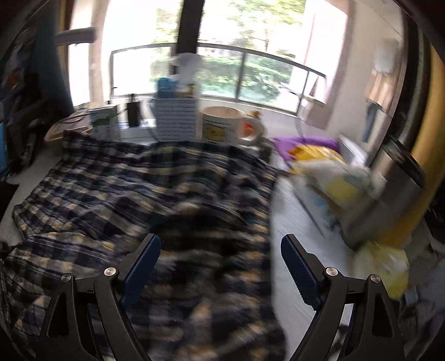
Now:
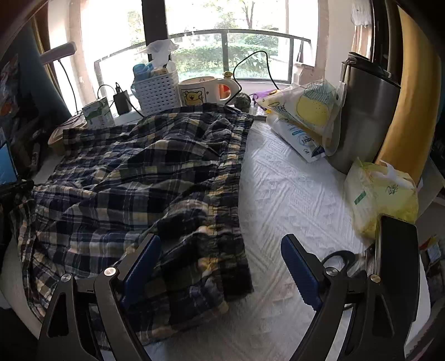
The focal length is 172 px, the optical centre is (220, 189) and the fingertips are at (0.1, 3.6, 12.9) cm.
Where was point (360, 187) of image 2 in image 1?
[366, 270]
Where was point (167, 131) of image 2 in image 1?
[187, 173]
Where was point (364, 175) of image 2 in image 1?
[373, 261]
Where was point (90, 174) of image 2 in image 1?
[90, 202]
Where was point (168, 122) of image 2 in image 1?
[188, 161]
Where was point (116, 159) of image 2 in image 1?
[122, 194]
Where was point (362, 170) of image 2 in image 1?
[371, 256]
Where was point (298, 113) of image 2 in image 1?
[328, 189]
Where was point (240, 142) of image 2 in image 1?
[266, 209]
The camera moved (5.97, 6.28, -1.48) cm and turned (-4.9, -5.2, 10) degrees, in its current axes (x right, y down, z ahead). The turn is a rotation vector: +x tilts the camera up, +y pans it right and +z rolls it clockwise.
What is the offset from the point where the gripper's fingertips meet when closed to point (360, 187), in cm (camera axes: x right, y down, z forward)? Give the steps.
Match in image 1: (366, 270)
Lens distortion: too large to triangulate
Depth ≈ 14.8 cm
Right of the camera ≈ 15.9 cm
Down from the camera ≈ -0.2 cm
From the fingertips = (right, down, depth) − fingertips = (15.9, -0.2, 14.8) − (0.1, 3.6, 12.9) = (15.8, -3.8, 1.9) cm
Between the fingers? no
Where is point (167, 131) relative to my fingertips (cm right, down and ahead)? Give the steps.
Match in image 1: (187, 173)
Lens distortion: too large to triangulate
Depth ≈ 27.3 cm
Right of the camera ≈ -9.3 cm
Down from the camera ≈ -10.1 cm
From the fingertips = (right, down, depth) − fingertips = (-9.3, -10.1, 27.3) − (0.1, 3.6, 12.9) = (-9.4, -13.7, 14.4) cm
Between the fingers? no
